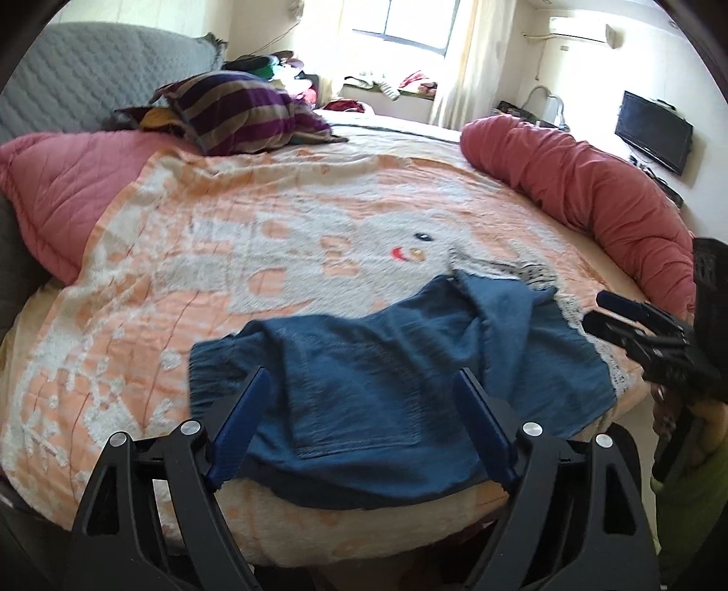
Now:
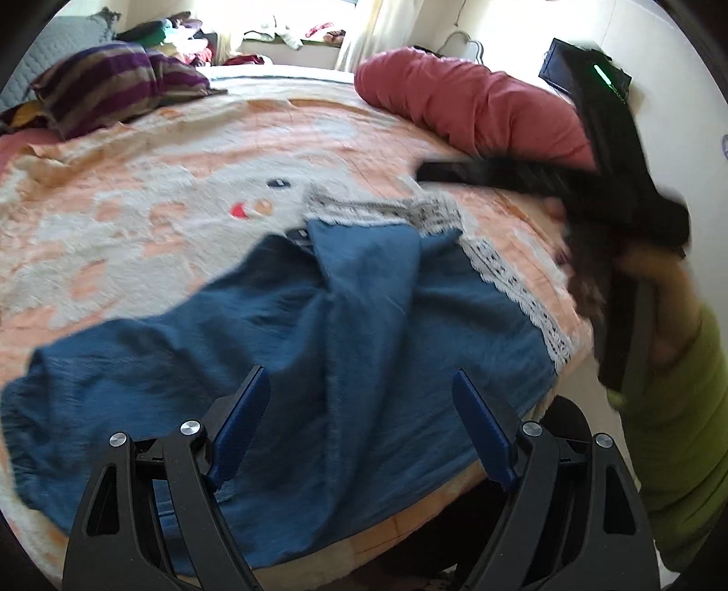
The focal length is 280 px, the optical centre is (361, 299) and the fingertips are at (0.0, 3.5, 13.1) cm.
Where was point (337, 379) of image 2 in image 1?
[491, 372]
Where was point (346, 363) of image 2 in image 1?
[495, 364]
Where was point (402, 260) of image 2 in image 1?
[522, 305]
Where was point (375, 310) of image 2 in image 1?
[508, 335]
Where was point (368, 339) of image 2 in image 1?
[506, 351]
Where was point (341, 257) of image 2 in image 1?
[487, 298]
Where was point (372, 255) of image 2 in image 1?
[504, 299]
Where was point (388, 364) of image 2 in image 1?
[516, 369]
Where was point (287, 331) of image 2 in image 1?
[457, 341]
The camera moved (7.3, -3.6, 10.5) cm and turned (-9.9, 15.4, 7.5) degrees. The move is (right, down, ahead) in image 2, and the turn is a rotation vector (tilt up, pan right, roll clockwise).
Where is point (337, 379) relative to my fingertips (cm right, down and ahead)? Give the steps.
Match in image 1: (491, 372)
Lens distortion: too large to triangulate
Estimated depth ~ 17.0 cm
Right of the camera = (x - centre x) * depth / focal length = (337 - 361) * 17.0 / 280 = -1.5 cm
Down from the camera = (y - centre y) * depth / focal length = (379 - 299) * 17.0 / 280 = 4.9 cm
Offset = (right, down, depth) - fingertips = (-1.5, 4.9, 17.0) - (0.0, 3.5, 13.1) = (-1.5, 1.4, 3.9) cm
Between the fingers? no
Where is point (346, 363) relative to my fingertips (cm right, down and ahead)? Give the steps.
Match in image 1: (495, 364)
Lens distortion: too large to triangulate
Estimated depth ~ 17.8 cm
Right of the camera = (x - centre x) * depth / focal length = (346 - 361) * 17.8 / 280 = -1.0 cm
Down from the camera = (y - centre y) * depth / focal length = (363 - 299) * 17.8 / 280 = 4.1 cm
Offset = (right, down, depth) - fingertips = (-1.0, 4.1, 17.8) - (0.0, 3.5, 13.1) = (-1.0, 0.6, 4.7) cm
Between the fingers? no
